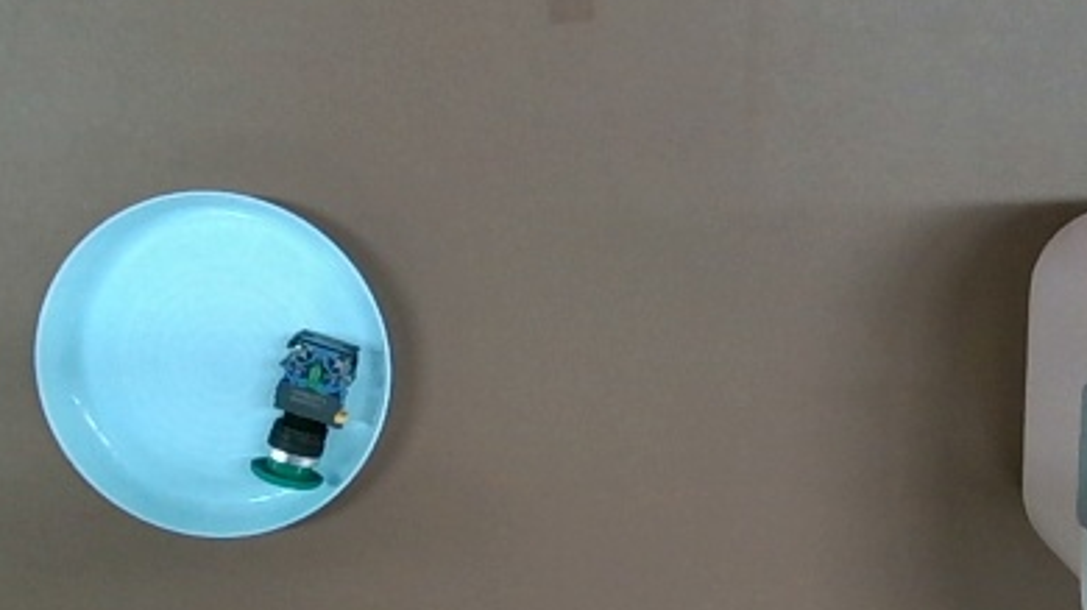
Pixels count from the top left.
the light blue plate width (metres) ... 0.18
depth of the light blue plate (metres) ... 0.57
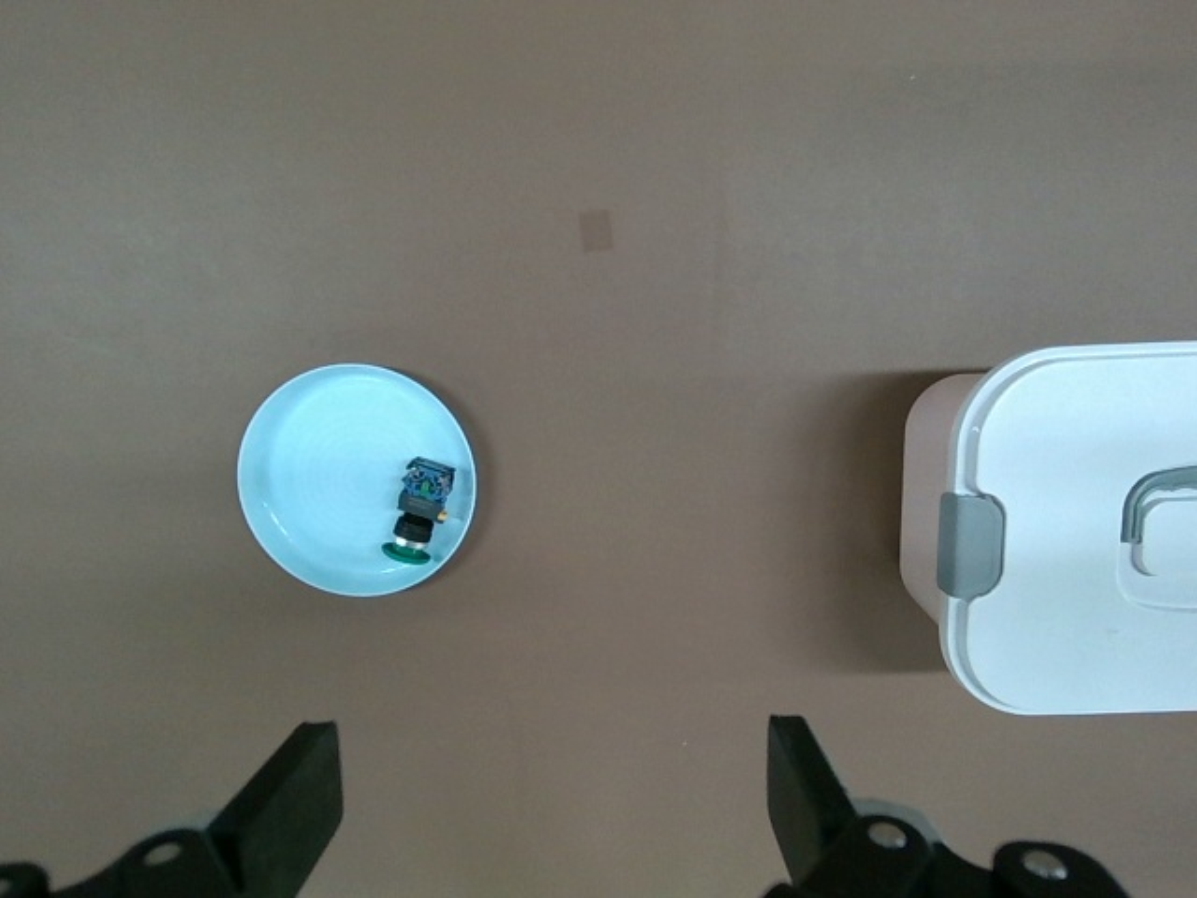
depth of the light blue plate (metres) ... 0.57
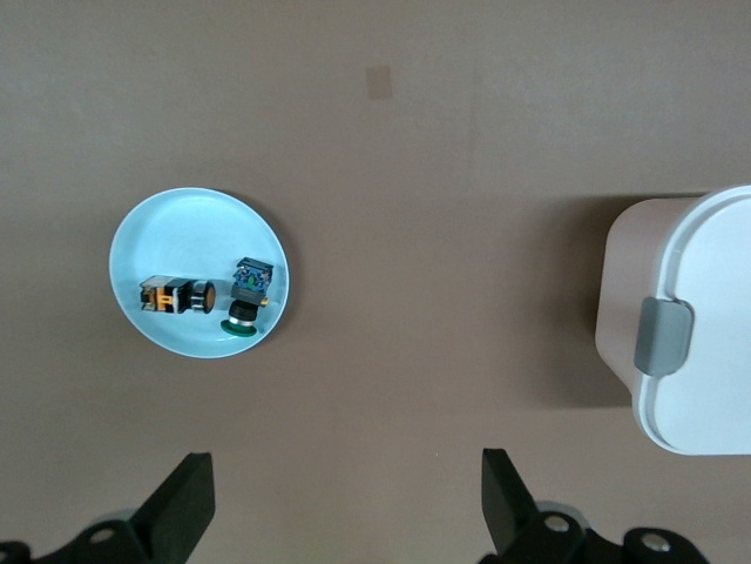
depth of the light blue plate (metres) ... 0.48
